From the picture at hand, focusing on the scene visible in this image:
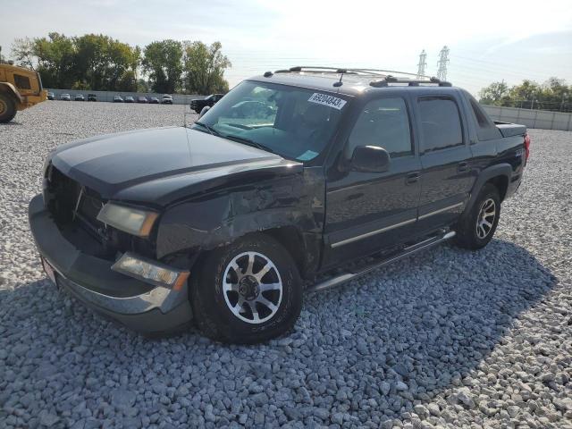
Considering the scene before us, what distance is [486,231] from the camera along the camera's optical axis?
5469 mm

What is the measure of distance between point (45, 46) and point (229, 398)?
86492 millimetres

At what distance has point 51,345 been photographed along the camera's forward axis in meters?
3.02

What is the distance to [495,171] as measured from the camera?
5172 millimetres

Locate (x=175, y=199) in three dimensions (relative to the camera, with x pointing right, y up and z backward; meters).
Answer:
(-0.64, 0.09, -2.66)

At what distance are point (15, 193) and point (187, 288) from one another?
4873mm

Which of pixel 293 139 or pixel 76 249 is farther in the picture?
pixel 293 139

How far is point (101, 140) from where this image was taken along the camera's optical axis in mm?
3734

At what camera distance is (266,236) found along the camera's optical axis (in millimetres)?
3150

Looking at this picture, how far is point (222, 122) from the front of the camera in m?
4.15

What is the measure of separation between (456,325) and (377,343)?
0.81 meters

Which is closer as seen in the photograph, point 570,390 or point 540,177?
point 570,390

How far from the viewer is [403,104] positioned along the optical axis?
410cm

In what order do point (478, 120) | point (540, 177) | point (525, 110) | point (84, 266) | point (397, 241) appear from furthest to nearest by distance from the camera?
1. point (525, 110)
2. point (540, 177)
3. point (478, 120)
4. point (397, 241)
5. point (84, 266)

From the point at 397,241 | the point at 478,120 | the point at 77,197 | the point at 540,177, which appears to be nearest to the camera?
the point at 77,197

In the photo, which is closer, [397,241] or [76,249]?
[76,249]

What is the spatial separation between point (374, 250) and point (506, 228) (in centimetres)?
340

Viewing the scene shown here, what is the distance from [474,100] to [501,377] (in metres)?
3.12

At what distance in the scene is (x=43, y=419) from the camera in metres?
2.42

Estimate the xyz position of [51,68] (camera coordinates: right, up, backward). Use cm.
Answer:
(-3753, 2338, -7381)

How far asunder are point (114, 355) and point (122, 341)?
0.15 meters

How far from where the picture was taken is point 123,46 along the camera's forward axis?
259 ft

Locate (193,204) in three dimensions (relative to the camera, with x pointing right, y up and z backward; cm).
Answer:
(-54, 6, -271)
